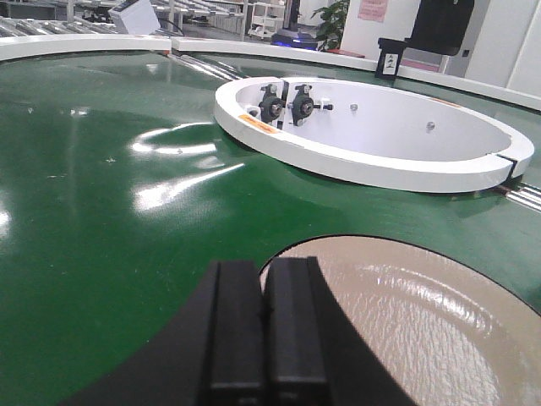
**Can you tell if pixel 133,263 is closer to the camera than pixel 370,167? Yes or no?**
Yes

**Does this frame include the disk? Yes or no?**
Yes

**Pixel 150,202 is how far from the camera in inches? Number only.**
17.8

